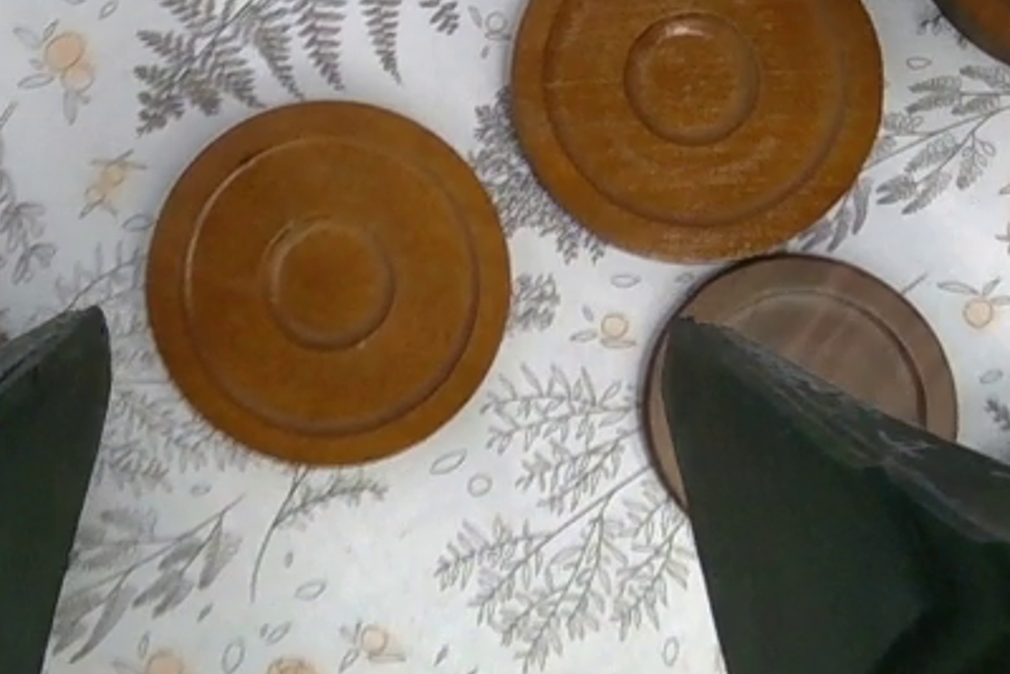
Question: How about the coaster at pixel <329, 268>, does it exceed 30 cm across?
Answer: Nope.

